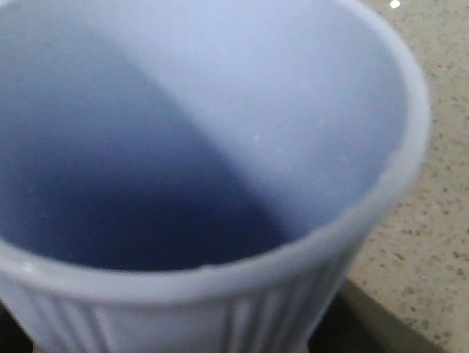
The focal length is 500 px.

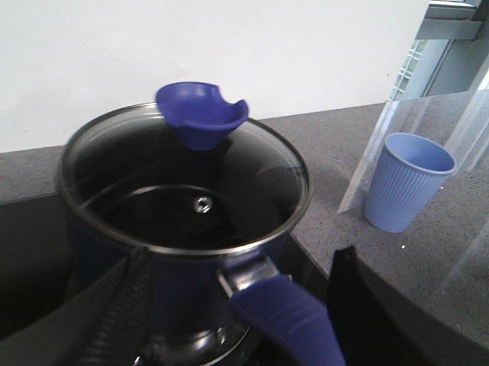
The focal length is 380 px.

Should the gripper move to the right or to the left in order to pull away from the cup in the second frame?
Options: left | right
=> left
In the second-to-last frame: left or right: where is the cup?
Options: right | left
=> left
